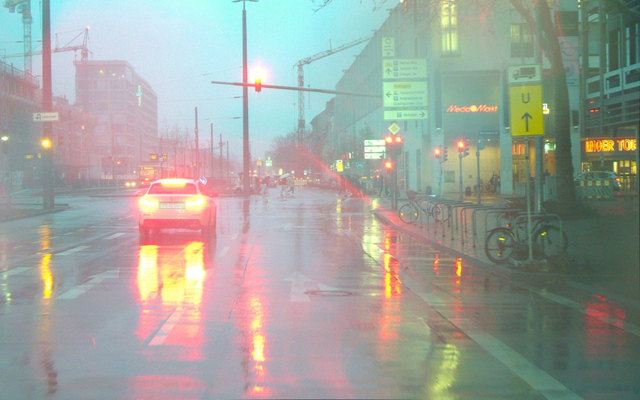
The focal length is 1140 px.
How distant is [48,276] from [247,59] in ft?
42.8

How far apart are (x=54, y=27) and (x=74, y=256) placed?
10.1 m

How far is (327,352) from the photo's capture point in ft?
168

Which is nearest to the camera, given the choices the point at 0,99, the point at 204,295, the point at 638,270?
the point at 638,270

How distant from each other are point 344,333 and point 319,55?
40.6 feet

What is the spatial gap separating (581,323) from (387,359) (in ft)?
106

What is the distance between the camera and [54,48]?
165 ft

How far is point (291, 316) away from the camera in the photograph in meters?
51.2

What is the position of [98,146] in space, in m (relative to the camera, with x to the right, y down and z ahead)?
(-9.76, -2.21, 50.84)

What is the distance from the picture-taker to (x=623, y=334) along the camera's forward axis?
19315 millimetres

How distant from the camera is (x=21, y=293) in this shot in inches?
1982

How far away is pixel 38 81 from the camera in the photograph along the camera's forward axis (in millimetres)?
50301

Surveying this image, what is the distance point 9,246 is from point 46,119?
579 centimetres

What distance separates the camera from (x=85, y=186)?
167 feet

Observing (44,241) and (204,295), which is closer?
(204,295)

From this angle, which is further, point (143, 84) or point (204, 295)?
point (143, 84)

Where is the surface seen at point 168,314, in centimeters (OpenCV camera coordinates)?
(-378, 298, 2890)

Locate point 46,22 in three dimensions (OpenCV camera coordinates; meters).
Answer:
(-11.87, -7.51, 49.88)

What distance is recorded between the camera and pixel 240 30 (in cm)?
5061

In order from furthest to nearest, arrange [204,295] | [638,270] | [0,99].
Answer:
[0,99], [204,295], [638,270]

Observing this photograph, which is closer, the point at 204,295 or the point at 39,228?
the point at 204,295

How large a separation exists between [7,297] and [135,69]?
11.5 metres

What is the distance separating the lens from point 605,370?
19.4 meters
